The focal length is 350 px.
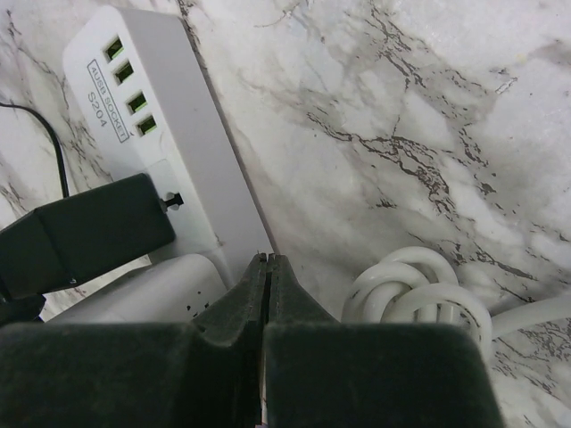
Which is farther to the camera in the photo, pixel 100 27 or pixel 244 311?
pixel 100 27

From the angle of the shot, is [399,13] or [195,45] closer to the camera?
[399,13]

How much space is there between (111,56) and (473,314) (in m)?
0.167

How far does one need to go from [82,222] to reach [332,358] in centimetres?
12.0

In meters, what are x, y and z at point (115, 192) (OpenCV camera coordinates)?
(-0.067, -0.009, 0.135)

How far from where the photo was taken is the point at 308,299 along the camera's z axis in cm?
9.4

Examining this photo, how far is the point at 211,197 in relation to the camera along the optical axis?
144 millimetres

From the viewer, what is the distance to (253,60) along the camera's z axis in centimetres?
14.7

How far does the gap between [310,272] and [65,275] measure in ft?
0.326

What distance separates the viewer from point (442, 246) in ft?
0.446

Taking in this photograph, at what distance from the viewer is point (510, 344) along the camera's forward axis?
0.136 metres

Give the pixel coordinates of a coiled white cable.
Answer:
(415, 289)

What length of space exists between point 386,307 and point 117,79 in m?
0.139

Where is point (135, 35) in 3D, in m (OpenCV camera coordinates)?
(-0.058, -0.068, 0.131)

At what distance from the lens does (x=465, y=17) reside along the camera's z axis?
0.111 m

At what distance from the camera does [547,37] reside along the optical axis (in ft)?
0.341

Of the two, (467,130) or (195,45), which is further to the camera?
(195,45)

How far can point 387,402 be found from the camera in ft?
0.097
